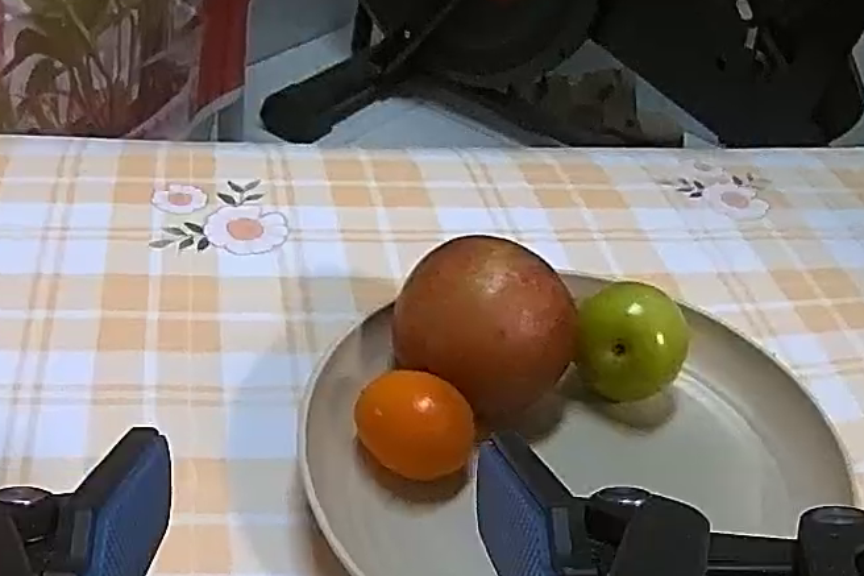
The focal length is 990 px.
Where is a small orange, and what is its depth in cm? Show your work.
Position in the image: (415, 422)
Edge pixels: (408, 481), (421, 371)
Size in pixels = √((421 − 408)² + (481 − 371)²) = 111 px
Real size ≈ 3.7 cm
Distance from the camera = focal length × real size ÷ size in pixels = 990 × 3.7 ÷ 111 = 33.0 cm
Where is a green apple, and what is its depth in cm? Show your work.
Position in the image: (632, 339)
Edge pixels: (629, 407), (636, 282)
Size in pixels = √((636 − 629)² + (407 − 282)²) = 125 px
Real size ≈ 4.7 cm
Distance from the camera = focal length × real size ÷ size in pixels = 990 × 4.7 ÷ 125 = 37.2 cm
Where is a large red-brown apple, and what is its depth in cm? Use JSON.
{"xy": [485, 323], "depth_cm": 33.0}
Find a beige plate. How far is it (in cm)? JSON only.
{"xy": [761, 448], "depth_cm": 34.2}
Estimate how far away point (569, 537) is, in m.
0.11
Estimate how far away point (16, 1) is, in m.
0.80
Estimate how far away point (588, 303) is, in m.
0.36
